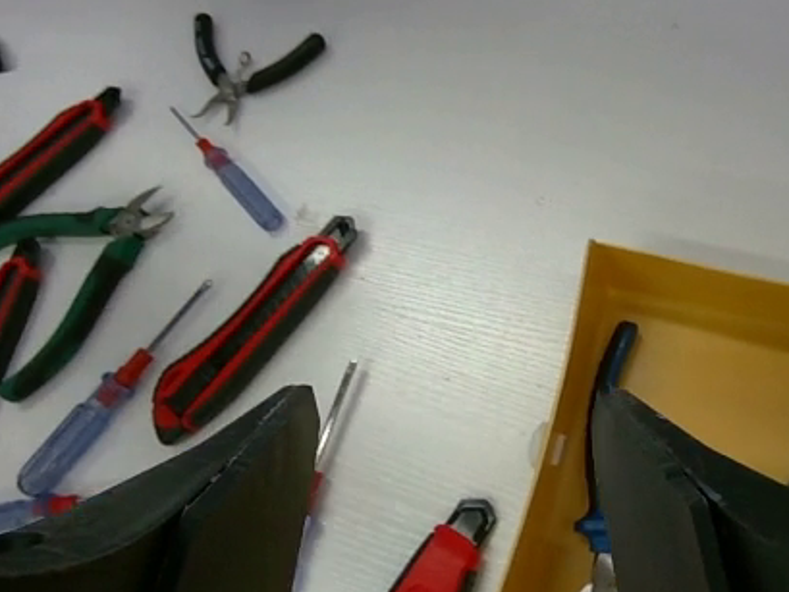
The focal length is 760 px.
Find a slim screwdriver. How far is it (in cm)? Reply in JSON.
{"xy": [74, 436], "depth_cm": 42.8}
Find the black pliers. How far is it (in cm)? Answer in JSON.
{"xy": [245, 83], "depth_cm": 49.0}
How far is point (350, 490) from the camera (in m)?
0.392
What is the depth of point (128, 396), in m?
0.438
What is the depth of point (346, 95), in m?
0.475
